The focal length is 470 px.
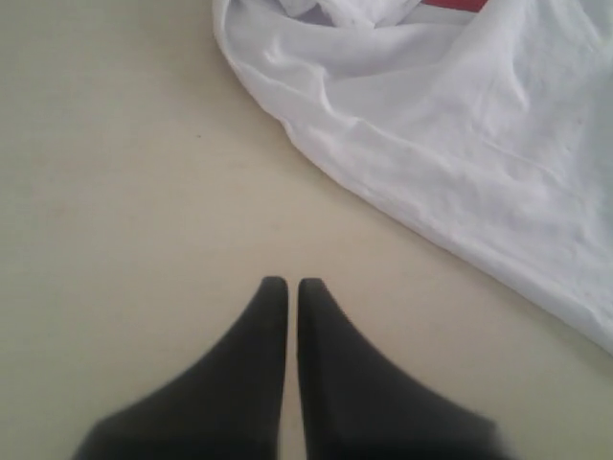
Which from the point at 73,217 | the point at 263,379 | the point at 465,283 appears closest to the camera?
the point at 263,379

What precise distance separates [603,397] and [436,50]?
23.7 centimetres

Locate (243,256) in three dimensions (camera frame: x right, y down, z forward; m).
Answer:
(-0.029, 0.023, 0.221)

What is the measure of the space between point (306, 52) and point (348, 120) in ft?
0.16

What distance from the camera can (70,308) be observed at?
7.52 inches

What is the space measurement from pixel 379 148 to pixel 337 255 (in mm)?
73

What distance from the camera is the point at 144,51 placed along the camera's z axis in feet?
0.81

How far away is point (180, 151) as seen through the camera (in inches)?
9.19

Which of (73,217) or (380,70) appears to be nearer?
(73,217)

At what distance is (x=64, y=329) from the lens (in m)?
0.19

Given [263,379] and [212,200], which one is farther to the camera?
[212,200]

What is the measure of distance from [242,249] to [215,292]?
2.4cm

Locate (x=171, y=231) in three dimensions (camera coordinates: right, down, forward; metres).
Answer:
(-0.061, 0.011, 0.216)

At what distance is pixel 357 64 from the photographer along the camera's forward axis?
293mm

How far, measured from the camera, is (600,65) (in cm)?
38.2

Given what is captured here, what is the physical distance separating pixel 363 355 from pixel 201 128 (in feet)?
0.61

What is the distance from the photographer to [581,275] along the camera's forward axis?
11.83 inches

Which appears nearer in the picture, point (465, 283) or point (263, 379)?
point (263, 379)

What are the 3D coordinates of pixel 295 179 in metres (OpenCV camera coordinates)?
(-0.005, -0.015, 0.249)

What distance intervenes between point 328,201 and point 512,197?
129 mm

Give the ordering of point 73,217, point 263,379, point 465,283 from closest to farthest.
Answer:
point 263,379 < point 73,217 < point 465,283

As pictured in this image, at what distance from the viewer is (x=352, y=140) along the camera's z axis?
26.8 centimetres

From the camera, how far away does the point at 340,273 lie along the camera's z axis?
0.24 metres
